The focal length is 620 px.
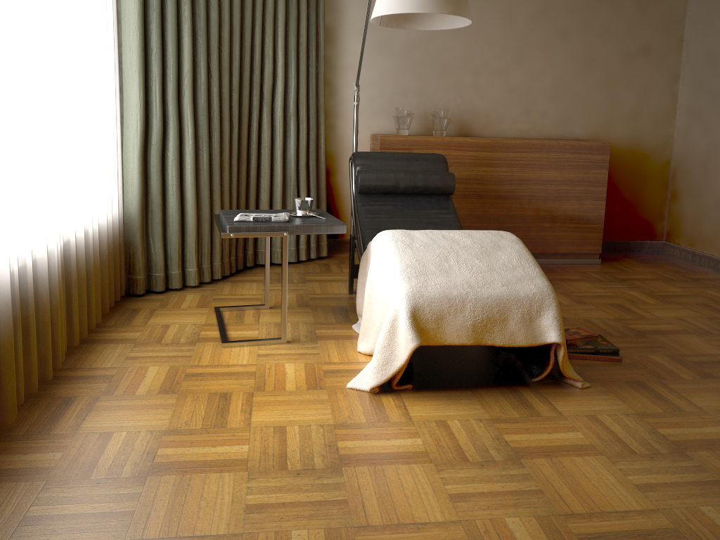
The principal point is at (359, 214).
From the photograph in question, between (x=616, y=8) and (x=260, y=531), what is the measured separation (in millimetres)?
4588

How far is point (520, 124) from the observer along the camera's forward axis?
15.7 feet

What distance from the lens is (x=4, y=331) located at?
180cm

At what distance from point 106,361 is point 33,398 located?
0.36m

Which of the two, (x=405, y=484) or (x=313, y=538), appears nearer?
(x=313, y=538)

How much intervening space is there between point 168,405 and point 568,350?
1.62 meters

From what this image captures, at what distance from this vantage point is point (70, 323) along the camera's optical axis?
247cm

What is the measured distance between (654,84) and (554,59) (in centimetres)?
85

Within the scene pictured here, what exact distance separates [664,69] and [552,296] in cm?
341

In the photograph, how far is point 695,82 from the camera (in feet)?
15.5

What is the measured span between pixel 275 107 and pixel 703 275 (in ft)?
10.3

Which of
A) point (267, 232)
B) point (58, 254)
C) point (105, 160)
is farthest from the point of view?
point (105, 160)

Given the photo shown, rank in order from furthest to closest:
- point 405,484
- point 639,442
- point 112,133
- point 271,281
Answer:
point 271,281 → point 112,133 → point 639,442 → point 405,484

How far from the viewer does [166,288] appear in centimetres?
354

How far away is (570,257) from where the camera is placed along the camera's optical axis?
4.54 meters

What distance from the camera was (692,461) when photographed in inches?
71.7

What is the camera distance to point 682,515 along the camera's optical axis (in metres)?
1.56

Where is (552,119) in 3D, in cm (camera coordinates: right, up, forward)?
(149, 73, 480)

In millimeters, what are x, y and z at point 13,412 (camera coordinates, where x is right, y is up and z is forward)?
(-1033, -592, 1853)

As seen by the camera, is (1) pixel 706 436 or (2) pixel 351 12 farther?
(2) pixel 351 12

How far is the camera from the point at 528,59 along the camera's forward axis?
471 centimetres

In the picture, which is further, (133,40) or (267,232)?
(133,40)

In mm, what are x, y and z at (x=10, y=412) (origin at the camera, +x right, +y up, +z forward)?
(-1035, -587, 1837)
